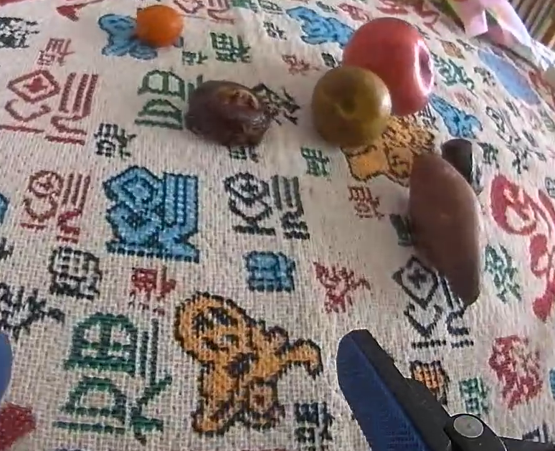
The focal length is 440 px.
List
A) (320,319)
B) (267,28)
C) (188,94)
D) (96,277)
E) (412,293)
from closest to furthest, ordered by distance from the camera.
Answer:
(96,277) → (320,319) → (412,293) → (188,94) → (267,28)

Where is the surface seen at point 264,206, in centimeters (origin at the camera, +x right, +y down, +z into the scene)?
(-0.6, -0.9, 21.7)

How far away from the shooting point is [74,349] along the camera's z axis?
14.6cm

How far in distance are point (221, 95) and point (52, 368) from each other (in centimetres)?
15.6

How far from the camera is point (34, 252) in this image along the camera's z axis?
0.526 ft

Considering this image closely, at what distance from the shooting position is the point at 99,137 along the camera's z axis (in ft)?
0.681

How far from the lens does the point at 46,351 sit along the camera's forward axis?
0.462 ft

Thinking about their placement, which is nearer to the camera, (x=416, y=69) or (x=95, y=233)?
(x=95, y=233)

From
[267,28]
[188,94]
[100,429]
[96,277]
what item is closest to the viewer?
[100,429]

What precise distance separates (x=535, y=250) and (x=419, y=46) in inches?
6.32

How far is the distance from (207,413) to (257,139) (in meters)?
0.142

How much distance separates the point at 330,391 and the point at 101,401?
89 mm

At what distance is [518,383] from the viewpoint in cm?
20.8

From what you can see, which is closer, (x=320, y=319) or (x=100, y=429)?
(x=100, y=429)

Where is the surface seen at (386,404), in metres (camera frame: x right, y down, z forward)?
(0.026, 0.039, 0.091)

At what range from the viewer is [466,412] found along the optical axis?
0.617 ft

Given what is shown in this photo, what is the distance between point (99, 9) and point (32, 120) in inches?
5.18

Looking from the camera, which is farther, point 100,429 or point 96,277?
point 96,277

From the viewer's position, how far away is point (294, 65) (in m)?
0.307

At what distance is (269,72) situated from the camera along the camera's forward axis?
28.6cm

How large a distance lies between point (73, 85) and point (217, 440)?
7.91 inches

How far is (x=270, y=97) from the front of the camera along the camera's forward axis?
27.0 cm

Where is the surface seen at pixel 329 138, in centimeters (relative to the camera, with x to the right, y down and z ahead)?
(3.1, -5.0, 25.4)
